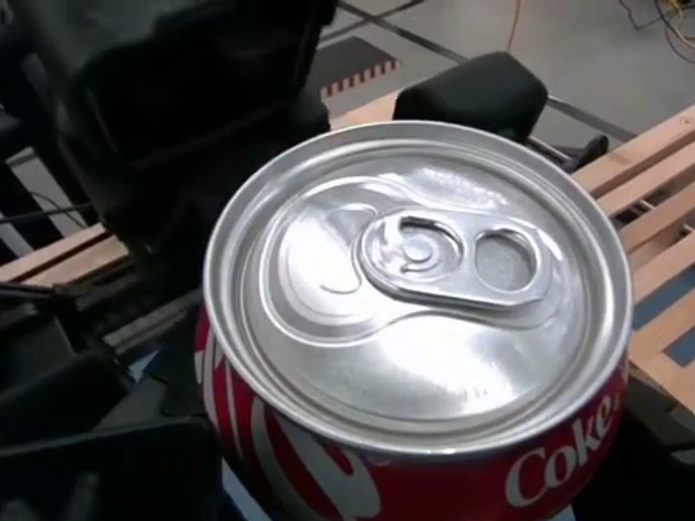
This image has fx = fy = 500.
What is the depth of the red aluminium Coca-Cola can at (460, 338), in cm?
7.3
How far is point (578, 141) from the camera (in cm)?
205.0
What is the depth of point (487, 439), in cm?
6.0
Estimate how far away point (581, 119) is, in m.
2.153
